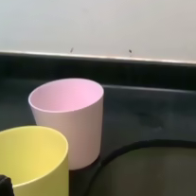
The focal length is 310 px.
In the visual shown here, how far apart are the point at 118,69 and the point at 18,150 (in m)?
0.272

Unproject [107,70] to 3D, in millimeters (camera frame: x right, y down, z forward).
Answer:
(18, -47, 537)

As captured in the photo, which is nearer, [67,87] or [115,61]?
[67,87]

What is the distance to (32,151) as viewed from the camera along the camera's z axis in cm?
29.9

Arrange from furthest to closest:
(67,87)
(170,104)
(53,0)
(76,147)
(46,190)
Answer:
(53,0), (170,104), (67,87), (76,147), (46,190)

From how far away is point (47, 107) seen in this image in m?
0.366

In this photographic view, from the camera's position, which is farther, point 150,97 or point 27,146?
point 150,97

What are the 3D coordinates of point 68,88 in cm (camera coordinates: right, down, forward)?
(-3.2, -1.1, 37.7)

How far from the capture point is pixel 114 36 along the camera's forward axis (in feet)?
1.704

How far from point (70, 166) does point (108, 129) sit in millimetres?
95

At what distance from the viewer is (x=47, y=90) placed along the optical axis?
368mm

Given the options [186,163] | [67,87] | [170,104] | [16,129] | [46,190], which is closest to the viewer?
[46,190]

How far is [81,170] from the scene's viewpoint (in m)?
0.366

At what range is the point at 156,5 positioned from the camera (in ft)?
1.564

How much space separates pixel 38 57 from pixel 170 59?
227mm

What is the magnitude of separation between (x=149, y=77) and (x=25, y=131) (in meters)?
0.277

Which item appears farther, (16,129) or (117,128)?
(117,128)

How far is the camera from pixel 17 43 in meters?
0.574

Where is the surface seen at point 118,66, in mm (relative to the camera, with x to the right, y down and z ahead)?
(35, -53, 529)

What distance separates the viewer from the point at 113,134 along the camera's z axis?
1.399 feet

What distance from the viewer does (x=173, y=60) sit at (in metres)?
0.510

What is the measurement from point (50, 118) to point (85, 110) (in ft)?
0.116
